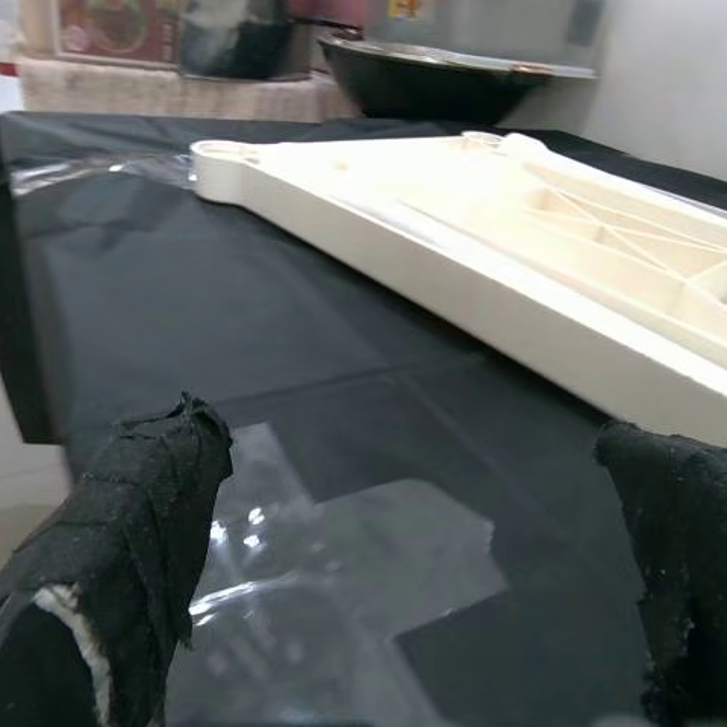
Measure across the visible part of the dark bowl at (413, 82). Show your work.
Real span ≈ 27.1 cm
Edges: (333, 74), (526, 94)
Span in the image = √((526 - 333)² + (94 - 74)²) = 194 px
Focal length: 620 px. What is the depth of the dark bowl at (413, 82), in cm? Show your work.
Depth = focal length × real span / span in the image = 620 × 27.1 / 194 = 86.6 cm
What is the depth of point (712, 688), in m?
0.071
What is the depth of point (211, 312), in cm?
31.5
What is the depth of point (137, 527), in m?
0.068
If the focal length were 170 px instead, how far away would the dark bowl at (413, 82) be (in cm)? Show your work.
Depth = focal length × real span / span in the image = 170 × 27.1 / 194 = 23.7 cm
